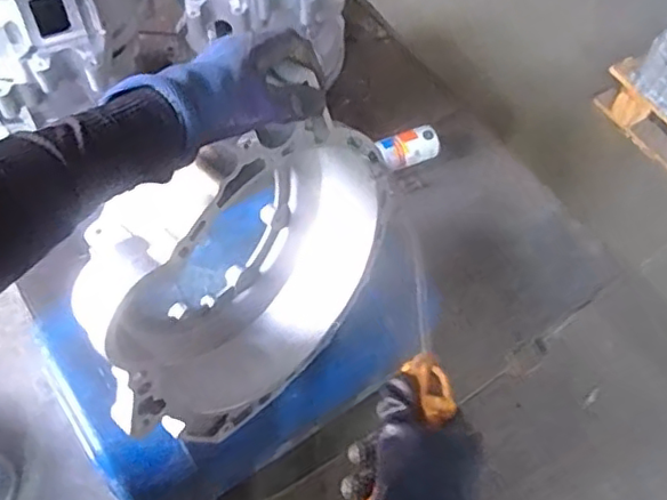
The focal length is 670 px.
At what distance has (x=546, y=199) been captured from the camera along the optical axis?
121.7 centimetres

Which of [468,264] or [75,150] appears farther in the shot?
[468,264]

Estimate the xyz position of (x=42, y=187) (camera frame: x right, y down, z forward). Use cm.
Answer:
(-16.7, -3.6, 38.8)

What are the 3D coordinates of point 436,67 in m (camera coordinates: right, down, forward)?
(0.339, -0.597, 2.212)

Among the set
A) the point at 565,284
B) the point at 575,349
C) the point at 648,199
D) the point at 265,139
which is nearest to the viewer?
the point at 265,139

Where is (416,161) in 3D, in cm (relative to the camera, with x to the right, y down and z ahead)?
(15.1, -16.1, 122.8)

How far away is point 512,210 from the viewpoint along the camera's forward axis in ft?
3.95

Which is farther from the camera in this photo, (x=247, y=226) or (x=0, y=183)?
(x=247, y=226)

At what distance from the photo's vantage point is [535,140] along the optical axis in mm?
2132

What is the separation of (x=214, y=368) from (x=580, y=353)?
43.51 inches

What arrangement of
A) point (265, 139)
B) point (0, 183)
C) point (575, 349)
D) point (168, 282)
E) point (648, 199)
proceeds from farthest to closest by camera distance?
point (648, 199)
point (575, 349)
point (168, 282)
point (265, 139)
point (0, 183)

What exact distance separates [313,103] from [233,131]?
0.239 ft

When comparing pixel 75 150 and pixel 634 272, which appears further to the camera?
pixel 634 272

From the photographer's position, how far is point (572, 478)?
149.2 centimetres

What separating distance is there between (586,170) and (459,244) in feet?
3.58

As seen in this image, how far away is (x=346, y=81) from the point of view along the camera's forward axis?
1343 millimetres

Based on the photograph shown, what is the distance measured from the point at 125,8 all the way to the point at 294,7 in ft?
0.84

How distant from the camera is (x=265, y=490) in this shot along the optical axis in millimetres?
919

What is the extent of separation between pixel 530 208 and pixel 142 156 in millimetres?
893

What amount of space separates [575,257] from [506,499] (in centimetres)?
61.1

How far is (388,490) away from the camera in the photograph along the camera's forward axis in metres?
0.40

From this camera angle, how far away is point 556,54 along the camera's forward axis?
6.706 ft

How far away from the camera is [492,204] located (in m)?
1.21
